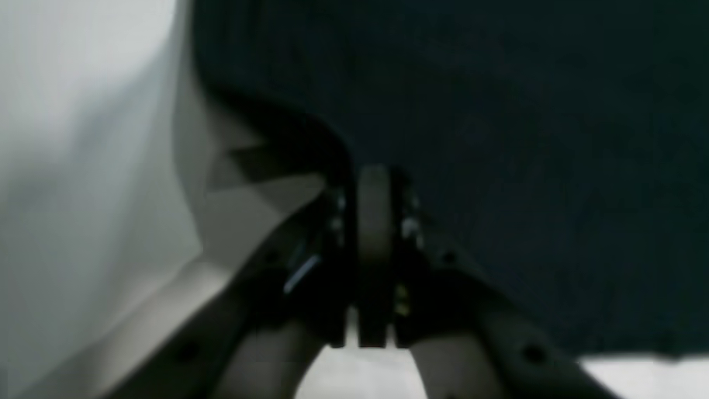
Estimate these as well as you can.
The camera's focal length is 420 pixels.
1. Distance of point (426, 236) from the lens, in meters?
0.089 m
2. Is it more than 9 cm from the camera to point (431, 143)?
yes
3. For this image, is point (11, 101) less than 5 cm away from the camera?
no
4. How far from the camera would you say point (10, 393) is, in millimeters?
123 mm
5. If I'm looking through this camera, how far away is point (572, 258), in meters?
0.154 m
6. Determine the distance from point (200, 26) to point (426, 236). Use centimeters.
11.2 cm
